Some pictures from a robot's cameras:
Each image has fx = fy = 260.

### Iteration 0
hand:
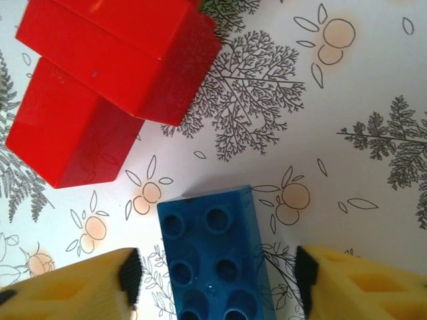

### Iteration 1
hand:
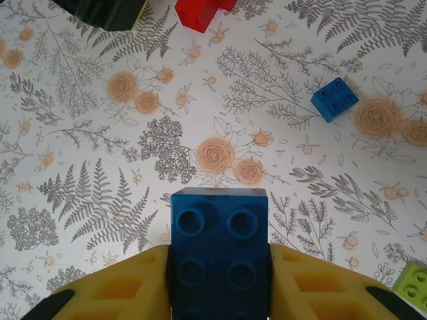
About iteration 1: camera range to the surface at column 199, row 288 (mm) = 83
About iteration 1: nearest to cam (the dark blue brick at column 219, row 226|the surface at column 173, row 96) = dark blue brick at column 219, row 226
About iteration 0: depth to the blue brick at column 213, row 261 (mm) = 85
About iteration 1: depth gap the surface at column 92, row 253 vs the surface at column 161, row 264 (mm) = 220
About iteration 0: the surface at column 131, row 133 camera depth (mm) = 113
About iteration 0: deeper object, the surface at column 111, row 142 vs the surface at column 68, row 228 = surface at column 68, row 228
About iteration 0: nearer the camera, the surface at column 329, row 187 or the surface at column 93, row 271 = surface at column 93, row 271
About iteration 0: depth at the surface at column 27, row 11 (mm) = 96
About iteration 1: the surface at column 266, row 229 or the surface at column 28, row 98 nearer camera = surface at column 266, row 229
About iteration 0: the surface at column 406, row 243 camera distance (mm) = 85
